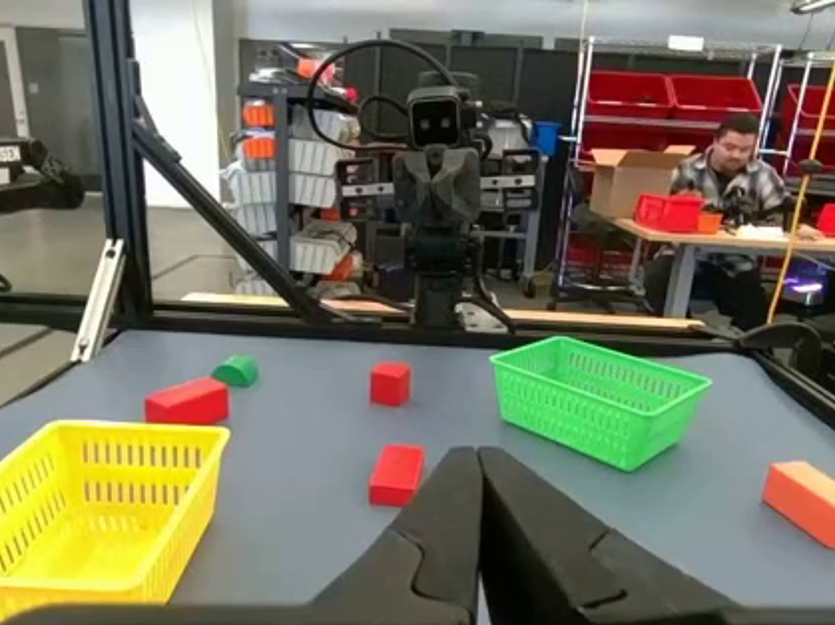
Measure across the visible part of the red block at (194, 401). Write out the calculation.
Actual size ≈ 6.3 cm
Edge pixels: (146, 401), (228, 401)
Size in the image = 228 - 146 = 82 px
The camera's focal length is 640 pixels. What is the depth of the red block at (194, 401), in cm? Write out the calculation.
Depth = focal length × actual size / size in the image = 640 × 6.3 / 82 = 49.2 cm
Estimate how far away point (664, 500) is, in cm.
44.4
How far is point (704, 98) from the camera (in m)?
3.683
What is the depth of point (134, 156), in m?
0.694
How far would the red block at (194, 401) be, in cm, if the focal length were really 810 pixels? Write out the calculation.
Depth = focal length × actual size / size in the image = 810 × 6.3 / 82 = 62.2 cm
